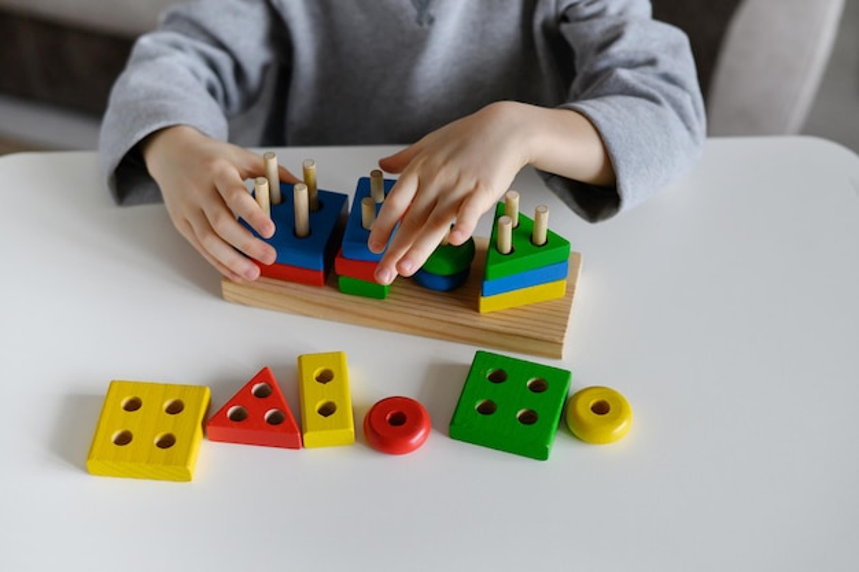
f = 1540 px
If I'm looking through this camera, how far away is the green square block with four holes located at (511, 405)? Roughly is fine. 32 inches
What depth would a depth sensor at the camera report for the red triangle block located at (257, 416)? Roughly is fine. 32 inches
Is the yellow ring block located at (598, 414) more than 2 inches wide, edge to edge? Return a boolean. False
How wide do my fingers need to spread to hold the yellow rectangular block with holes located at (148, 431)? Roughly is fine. 2 inches
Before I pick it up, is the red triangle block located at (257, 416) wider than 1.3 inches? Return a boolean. True
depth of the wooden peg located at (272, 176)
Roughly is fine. 36 inches
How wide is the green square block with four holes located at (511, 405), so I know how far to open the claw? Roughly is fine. 2 inches
